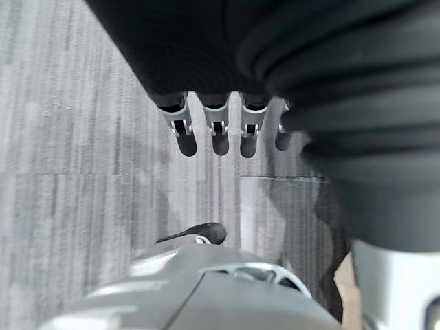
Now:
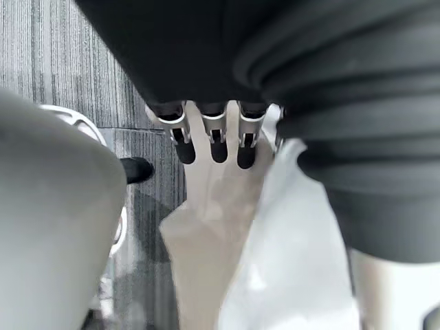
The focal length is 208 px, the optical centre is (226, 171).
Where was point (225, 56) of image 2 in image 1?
on the gripper
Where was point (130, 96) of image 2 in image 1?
[269, 148]
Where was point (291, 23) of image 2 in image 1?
on the gripper
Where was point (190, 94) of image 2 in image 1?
on the gripper
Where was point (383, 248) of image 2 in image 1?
on the gripper
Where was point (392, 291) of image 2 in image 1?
on the gripper
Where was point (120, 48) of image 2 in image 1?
on the gripper
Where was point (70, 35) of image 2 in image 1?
hidden
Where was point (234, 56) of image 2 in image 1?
on the gripper
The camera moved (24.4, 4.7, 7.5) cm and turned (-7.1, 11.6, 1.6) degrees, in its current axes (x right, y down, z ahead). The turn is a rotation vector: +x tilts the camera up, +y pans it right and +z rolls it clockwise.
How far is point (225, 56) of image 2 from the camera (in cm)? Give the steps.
Same point in image 1: it moves with the camera, so can't triangulate
Depth ≈ 6.7 cm
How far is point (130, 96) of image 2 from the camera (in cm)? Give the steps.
Same point in image 1: (269, 148)
Lens distortion: small
Without the rotation = (269, 148) rotated by (7.1, -11.6, -1.6) degrees = (226, 121)
Parallax in x = 226 − 130 = 96 px
Pixels from centre = 226 − 226 = 0 px
Depth = (focal length × move right − pixels from centre × move ahead) / parallax = (208 × 24.4 − 0 × 7.5) / 96 = (5075.2 − 0) / 96 = 5075.2 / 96 = 52.9 cm
